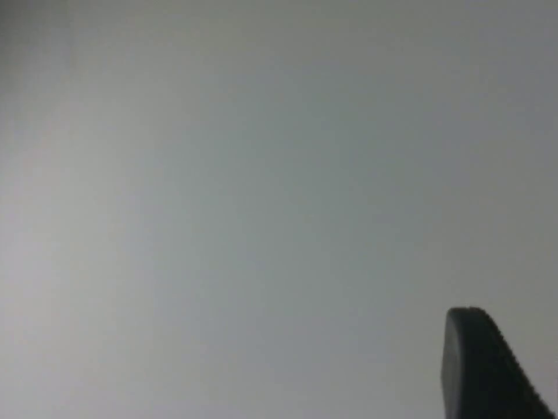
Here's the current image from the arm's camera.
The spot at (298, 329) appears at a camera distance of 16.8 in.
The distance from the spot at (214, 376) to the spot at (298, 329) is 3.4 in.
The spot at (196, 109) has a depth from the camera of 18.8 in.
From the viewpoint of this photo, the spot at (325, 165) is 16.9 in away.
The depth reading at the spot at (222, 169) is 18.3 in.
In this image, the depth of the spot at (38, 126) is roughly 21.1 in.
